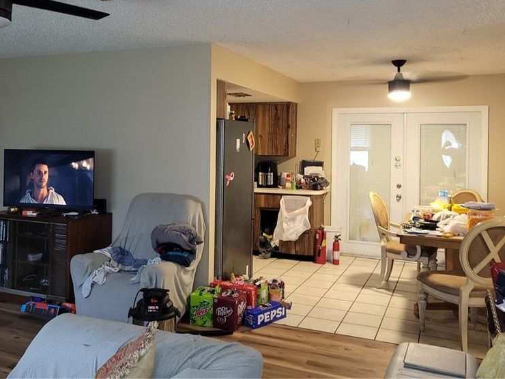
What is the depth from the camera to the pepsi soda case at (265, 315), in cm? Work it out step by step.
Edges: (243, 322), (286, 307)
True size parallel to the image plane ≈ 37.6 cm
Size in the image = √((286 - 243)² + (322 - 307)²) = 46 px
Focal length ≈ 490 px
Depth = focal length · true size / size in the image = 490 · 37.6 / 46 = 400.5 cm
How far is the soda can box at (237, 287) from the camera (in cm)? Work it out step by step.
Edges: (214, 280), (255, 307)
True size parallel to the image plane ≈ 41.1 cm
Size in the image = √((255 - 214)² + (307 - 280)²) = 49 px
Depth = focal length · true size / size in the image = 490 · 41.1 / 49 = 411.0 cm
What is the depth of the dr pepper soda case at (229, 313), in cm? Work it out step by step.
Edges: (229, 289), (229, 332)
True size parallel to the image plane ≈ 34.1 cm
Size in the image = 332 - 289 = 43 px
Depth = focal length · true size / size in the image = 490 · 34.1 / 43 = 388.6 cm
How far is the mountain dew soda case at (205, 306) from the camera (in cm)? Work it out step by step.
Edges: (205, 286), (205, 327)
True size parallel to the image plane ≈ 33.2 cm
Size in the image = 327 - 286 = 41 px
Depth = focal length · true size / size in the image = 490 · 33.2 / 41 = 396.8 cm
